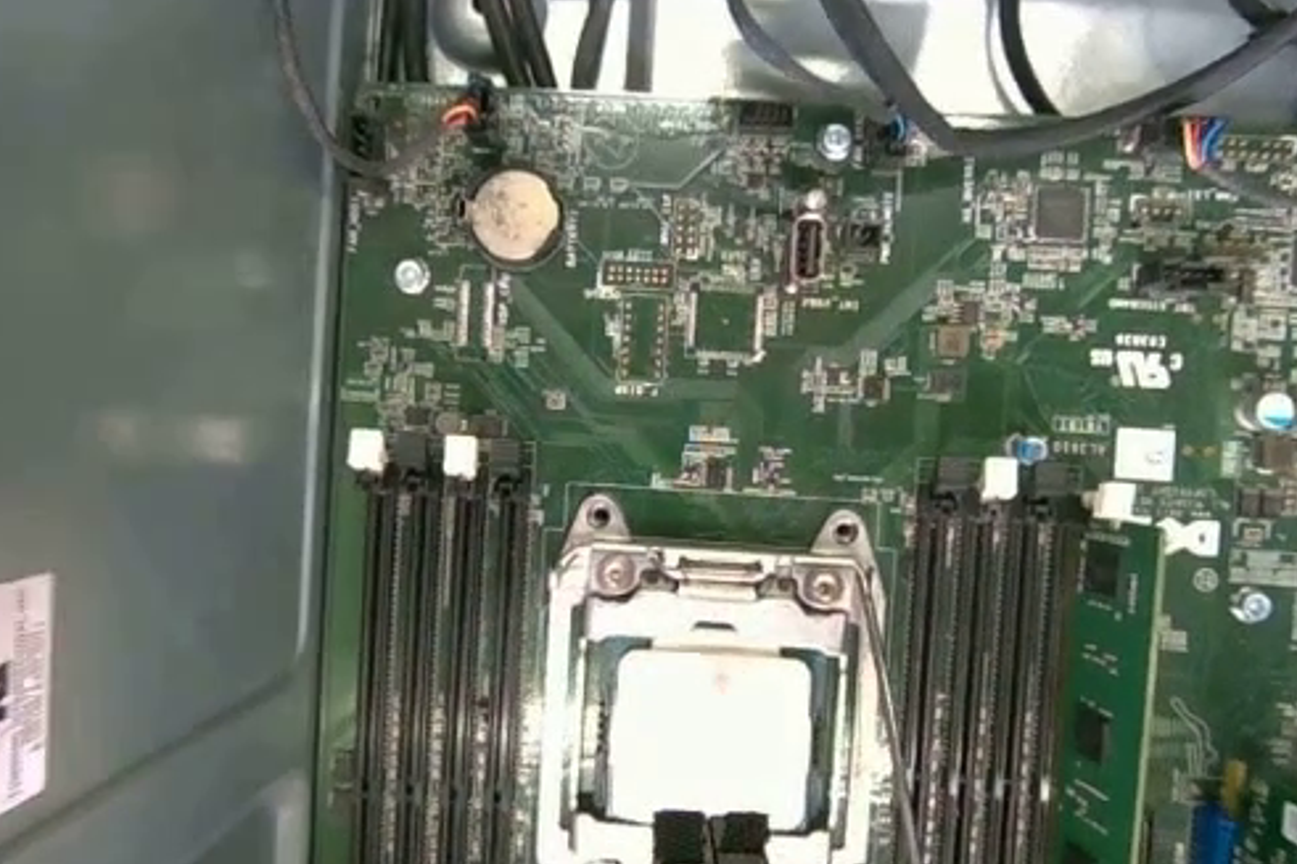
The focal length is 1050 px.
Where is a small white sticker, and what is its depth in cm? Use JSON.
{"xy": [9, 638], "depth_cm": 13.3}
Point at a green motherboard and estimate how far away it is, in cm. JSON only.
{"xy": [719, 328], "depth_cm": 23.8}
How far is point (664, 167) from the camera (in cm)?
23.8
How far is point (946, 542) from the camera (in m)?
0.234
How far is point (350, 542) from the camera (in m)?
0.241
